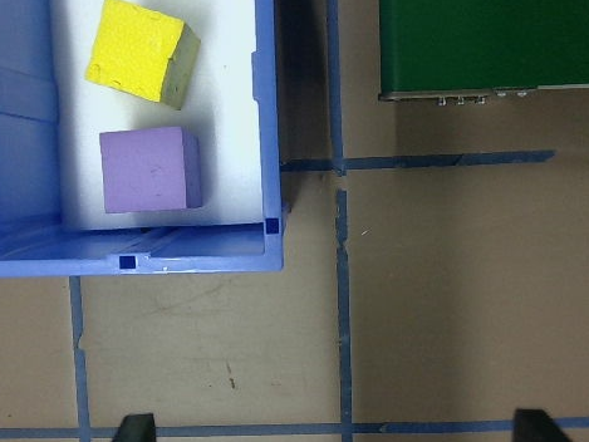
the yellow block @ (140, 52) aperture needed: 7.7 cm
